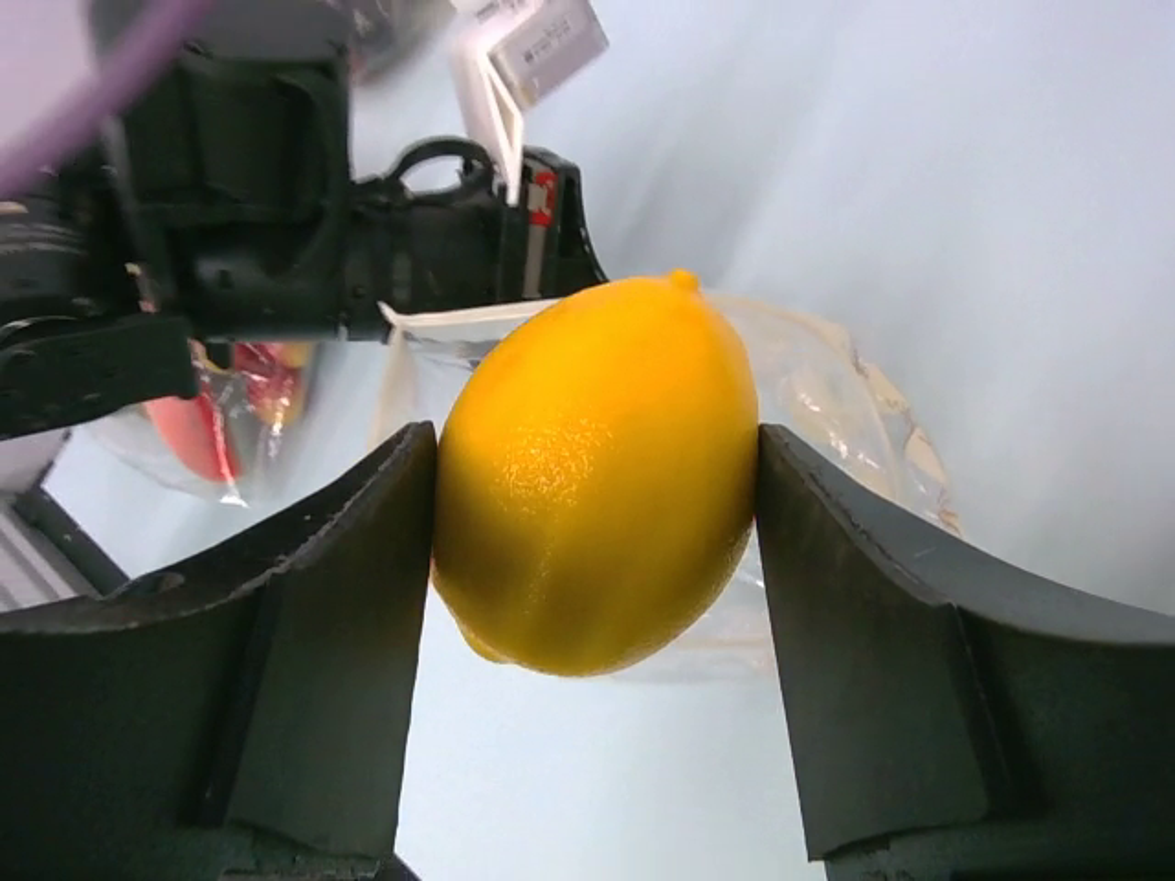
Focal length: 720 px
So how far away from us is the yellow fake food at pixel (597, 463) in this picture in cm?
12.2 cm, roughly.
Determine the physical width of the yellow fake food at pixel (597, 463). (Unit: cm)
That'd be about 5.9 cm.
